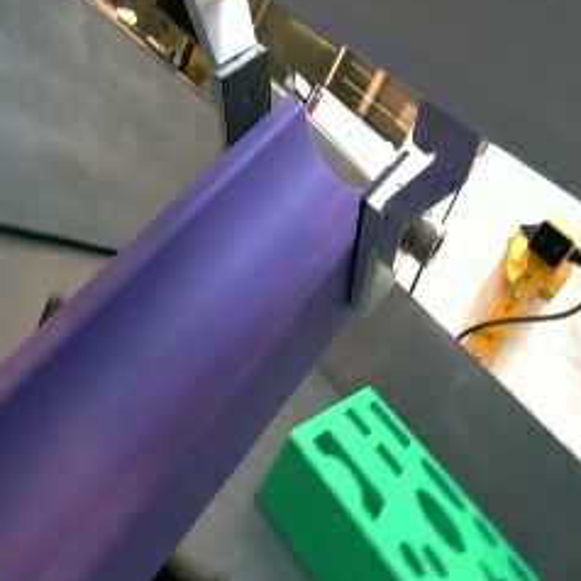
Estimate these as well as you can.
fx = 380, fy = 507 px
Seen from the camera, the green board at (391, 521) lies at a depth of 282 mm.
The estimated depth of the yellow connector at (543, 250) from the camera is 505 mm.
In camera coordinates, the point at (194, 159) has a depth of 540 mm.
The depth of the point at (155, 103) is 483 mm.
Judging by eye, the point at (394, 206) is 171 mm from the camera.
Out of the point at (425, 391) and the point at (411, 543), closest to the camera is the point at (411, 543).
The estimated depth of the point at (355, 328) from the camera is 554 mm.
